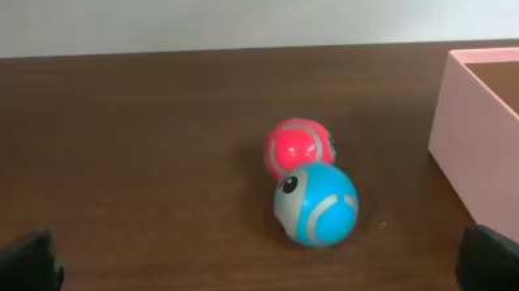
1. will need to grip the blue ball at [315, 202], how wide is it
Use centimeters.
roughly 5.6 centimeters
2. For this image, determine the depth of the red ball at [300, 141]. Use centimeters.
roughly 33.0 centimeters
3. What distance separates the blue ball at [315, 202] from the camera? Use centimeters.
roughly 27.5 centimeters
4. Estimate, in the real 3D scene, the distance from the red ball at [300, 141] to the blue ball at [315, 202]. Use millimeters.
roughly 65 millimeters
